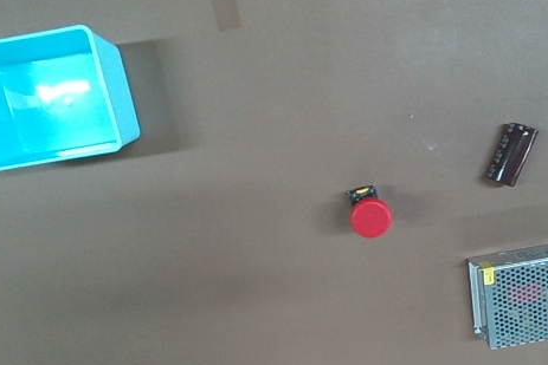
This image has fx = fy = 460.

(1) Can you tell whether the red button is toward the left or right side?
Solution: right
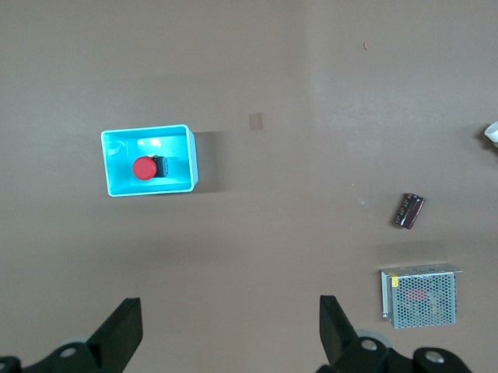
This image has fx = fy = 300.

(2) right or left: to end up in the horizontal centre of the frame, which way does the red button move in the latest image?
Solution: right
